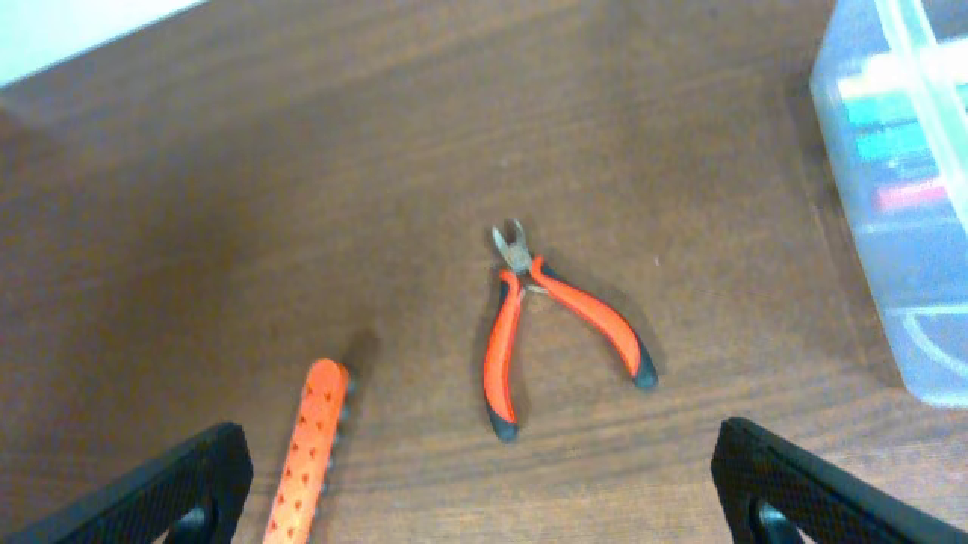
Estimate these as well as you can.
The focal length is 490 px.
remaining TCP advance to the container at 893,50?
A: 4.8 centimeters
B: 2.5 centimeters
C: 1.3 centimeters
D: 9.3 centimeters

D: 9.3 centimeters

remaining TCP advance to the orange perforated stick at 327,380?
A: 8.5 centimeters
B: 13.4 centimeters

B: 13.4 centimeters

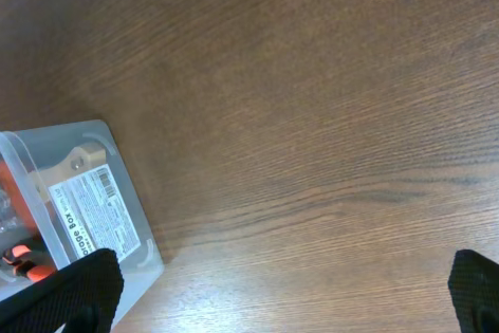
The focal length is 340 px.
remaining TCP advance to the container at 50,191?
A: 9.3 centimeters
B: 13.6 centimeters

B: 13.6 centimeters

